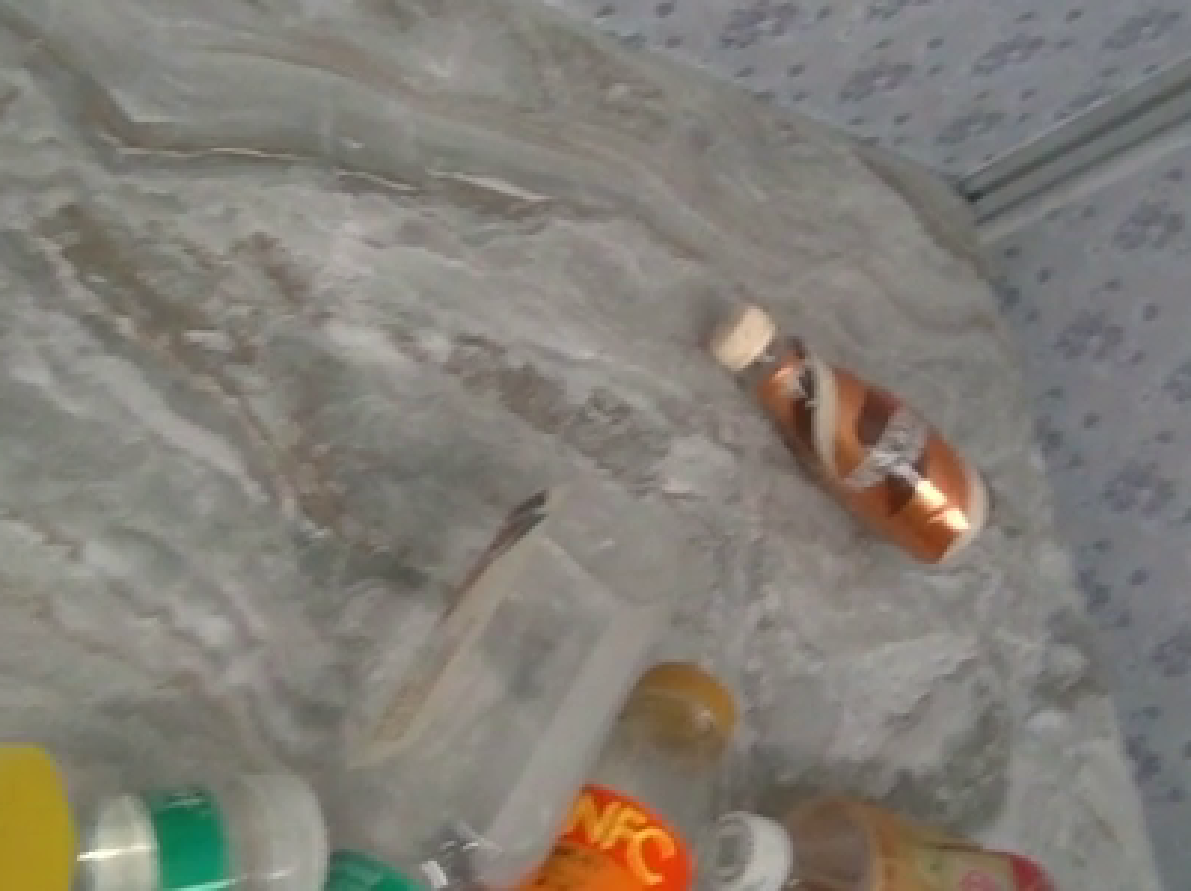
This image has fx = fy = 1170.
Query: From this view, does the brown-label bottle located at (x=853, y=435) appear wider than 1 in? Reply YES or NO.
Result: YES
Query: To reach the gold-and-red label bottle located at (x=898, y=886) in this image, which way should the brown-label bottle located at (x=853, y=435) go vertically?
Result: down
